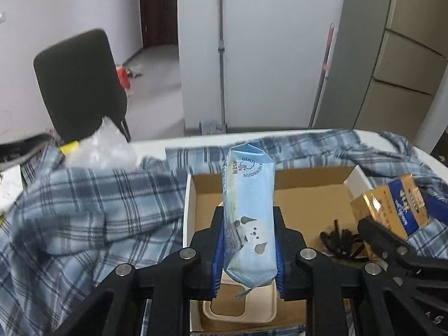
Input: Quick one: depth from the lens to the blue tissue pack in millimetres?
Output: Somewhere near 107 millimetres.
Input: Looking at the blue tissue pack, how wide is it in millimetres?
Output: Probably around 23 millimetres.
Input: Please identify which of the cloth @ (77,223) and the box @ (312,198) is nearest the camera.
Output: It's the cloth.
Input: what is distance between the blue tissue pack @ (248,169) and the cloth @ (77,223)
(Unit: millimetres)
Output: Straight line: 216 millimetres.
